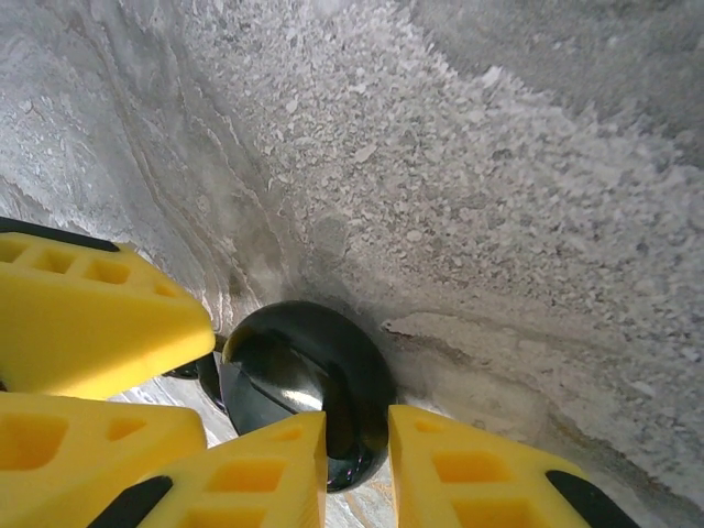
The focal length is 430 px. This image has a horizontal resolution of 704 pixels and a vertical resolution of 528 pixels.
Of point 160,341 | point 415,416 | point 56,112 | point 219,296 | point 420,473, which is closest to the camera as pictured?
point 420,473

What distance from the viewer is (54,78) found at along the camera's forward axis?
16.9 cm

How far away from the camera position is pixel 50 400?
3.01 inches

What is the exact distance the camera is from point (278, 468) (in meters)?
0.069

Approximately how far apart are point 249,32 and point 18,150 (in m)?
0.183

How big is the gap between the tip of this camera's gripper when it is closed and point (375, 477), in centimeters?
3.6

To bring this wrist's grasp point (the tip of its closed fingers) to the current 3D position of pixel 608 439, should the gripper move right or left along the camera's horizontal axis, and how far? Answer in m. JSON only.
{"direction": "right", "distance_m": 0.045}

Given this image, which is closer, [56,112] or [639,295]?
[639,295]

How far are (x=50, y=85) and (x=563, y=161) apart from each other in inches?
7.75

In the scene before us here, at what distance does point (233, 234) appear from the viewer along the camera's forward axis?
12.7 centimetres

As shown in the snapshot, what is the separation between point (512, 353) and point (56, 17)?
0.189 m

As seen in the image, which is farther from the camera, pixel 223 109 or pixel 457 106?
pixel 223 109

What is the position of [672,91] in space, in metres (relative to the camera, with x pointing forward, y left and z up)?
(0.059, -0.044, 0.024)

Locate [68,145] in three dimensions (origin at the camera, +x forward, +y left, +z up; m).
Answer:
(0.178, 0.119, 0.050)

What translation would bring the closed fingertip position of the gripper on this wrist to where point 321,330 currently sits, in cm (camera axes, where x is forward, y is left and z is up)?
(0.2, 0.8, 2.1)

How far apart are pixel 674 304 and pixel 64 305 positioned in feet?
0.405

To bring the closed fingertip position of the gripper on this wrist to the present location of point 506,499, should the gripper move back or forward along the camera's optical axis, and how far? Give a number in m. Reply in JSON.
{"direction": "back", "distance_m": 0.036}

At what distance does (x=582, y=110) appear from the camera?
6.6cm

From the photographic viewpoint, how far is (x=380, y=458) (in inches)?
3.74

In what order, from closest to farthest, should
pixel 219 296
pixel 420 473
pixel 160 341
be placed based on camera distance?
pixel 420 473, pixel 160 341, pixel 219 296

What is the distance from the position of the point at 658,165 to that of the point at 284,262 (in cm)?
8.5

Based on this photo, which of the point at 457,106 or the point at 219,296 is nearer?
the point at 457,106

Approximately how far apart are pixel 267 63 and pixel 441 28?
0.146ft

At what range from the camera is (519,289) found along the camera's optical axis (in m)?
0.080

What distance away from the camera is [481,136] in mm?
76

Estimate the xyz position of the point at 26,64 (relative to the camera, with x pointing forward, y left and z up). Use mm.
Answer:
(181, 138, 85)

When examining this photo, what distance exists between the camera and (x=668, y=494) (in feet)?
0.242
